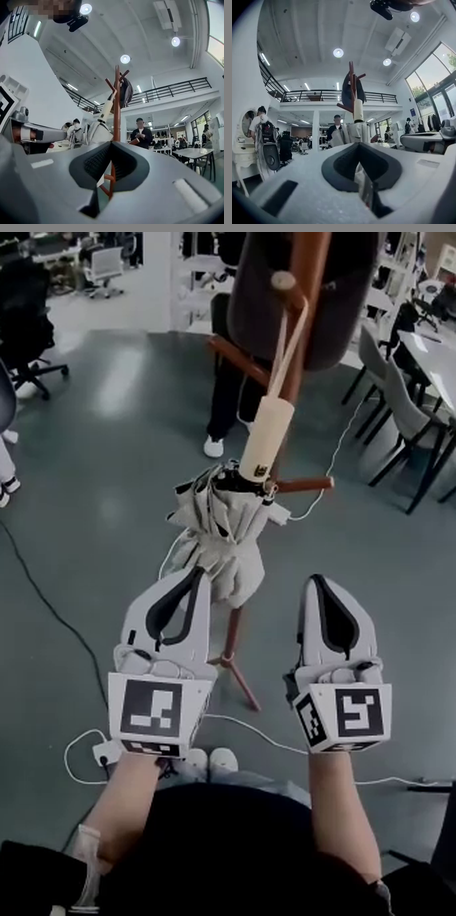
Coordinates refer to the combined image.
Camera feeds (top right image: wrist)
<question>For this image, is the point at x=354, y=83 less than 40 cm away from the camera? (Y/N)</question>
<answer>Y</answer>
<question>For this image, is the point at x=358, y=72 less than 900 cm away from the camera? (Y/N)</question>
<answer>Y</answer>
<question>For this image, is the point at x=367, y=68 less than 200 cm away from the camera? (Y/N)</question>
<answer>N</answer>
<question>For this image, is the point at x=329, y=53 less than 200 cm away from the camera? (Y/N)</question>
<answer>N</answer>
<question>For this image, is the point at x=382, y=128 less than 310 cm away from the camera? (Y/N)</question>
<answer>N</answer>
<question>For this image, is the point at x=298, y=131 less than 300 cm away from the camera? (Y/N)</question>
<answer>N</answer>
